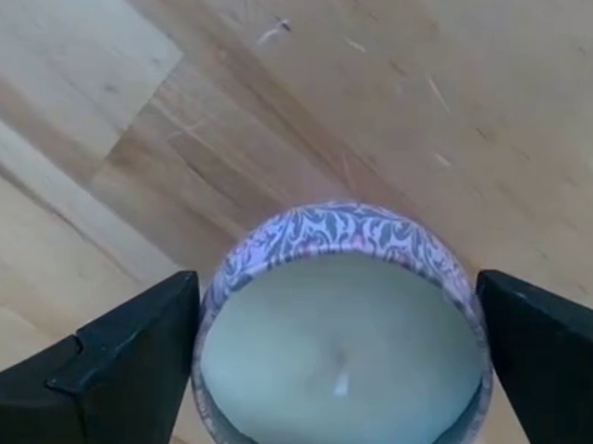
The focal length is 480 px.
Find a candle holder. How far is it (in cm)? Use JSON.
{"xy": [340, 228], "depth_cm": 8.9}
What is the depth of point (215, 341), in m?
0.096
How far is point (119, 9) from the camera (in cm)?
11.0
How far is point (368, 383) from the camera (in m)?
0.099
